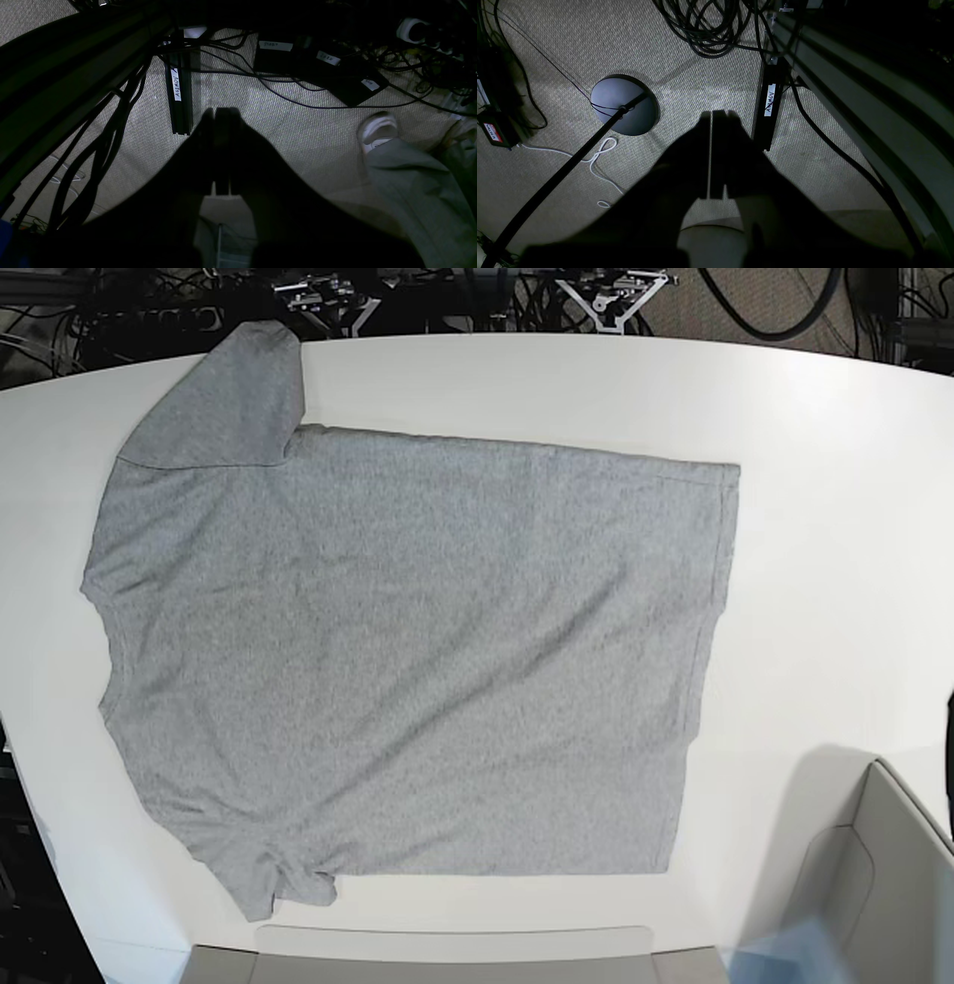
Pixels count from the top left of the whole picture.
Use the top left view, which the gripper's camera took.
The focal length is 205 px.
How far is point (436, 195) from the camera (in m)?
0.573
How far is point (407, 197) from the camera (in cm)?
62.4
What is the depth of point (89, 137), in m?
0.799
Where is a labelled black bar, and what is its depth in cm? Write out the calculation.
Location: (178, 97)
Edge pixels: (167, 94), (191, 93)
Span in the image = √((191 − 167)² + (94 − 93)²) = 24 px
Physical span ≈ 7.6 cm
Depth = focal length × physical span / span in the image = 205 × 7.6 / 24 = 64.9 cm
